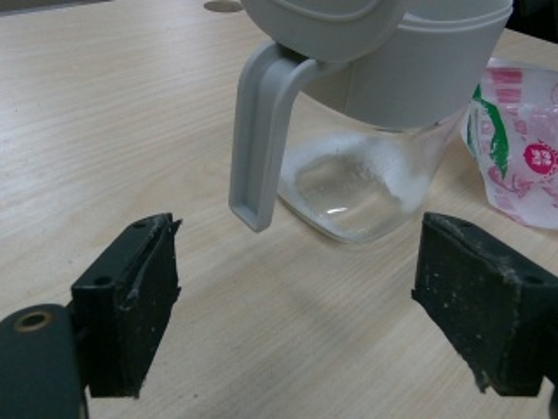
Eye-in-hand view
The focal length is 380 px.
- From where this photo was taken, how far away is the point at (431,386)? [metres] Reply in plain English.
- It's 0.140 metres away.
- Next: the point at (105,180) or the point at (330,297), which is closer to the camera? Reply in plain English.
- It looks like the point at (330,297) is nearer.
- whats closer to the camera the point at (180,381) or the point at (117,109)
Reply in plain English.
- The point at (180,381) is in front.
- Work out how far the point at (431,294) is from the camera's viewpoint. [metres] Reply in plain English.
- That's 0.093 metres.
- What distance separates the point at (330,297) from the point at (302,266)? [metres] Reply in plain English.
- approx 0.020 metres
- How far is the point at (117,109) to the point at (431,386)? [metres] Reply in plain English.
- Best guess: 0.250 metres.
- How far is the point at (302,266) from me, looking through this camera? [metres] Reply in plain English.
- That's 0.176 metres.
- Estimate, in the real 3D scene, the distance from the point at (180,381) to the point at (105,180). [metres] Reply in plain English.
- It comes to 0.123 metres.
